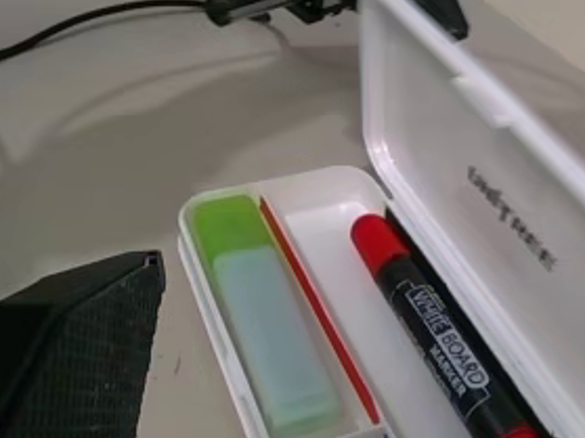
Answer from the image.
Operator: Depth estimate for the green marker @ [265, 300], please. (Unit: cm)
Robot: 32.2
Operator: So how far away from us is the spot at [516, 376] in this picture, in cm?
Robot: 28.0
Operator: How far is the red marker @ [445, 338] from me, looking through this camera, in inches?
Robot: 11.4
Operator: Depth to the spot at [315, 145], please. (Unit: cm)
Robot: 41.3
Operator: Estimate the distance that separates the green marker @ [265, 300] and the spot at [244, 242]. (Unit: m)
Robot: 0.033
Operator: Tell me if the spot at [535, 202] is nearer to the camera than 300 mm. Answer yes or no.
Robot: yes
